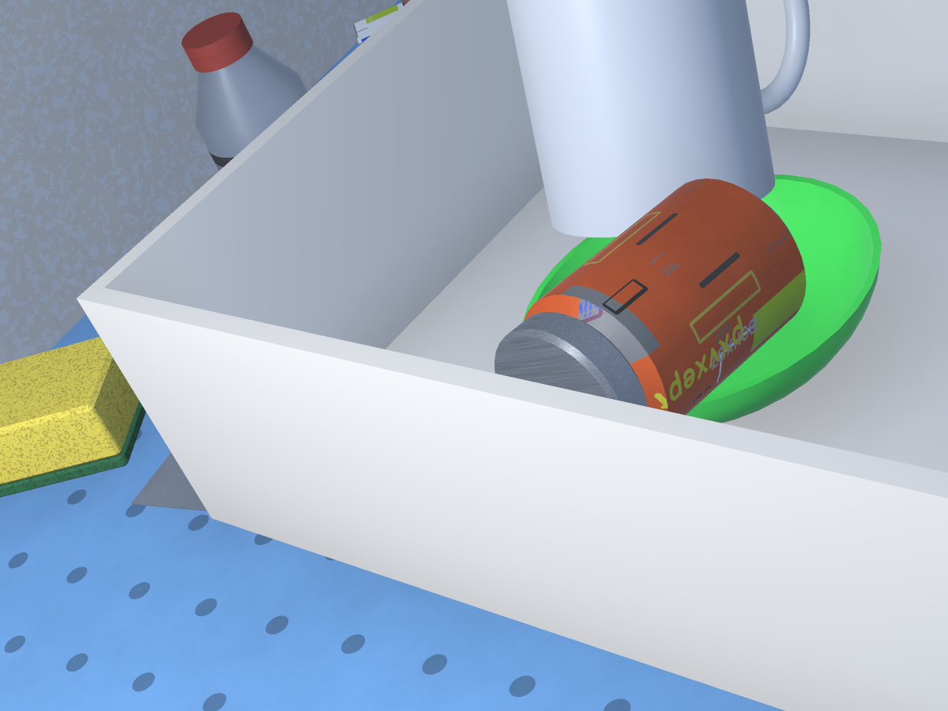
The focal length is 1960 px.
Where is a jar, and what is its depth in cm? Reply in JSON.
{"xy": [665, 302], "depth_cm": 65.6}
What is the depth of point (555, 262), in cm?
87.3
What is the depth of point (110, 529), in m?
0.846
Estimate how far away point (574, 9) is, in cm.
72.4
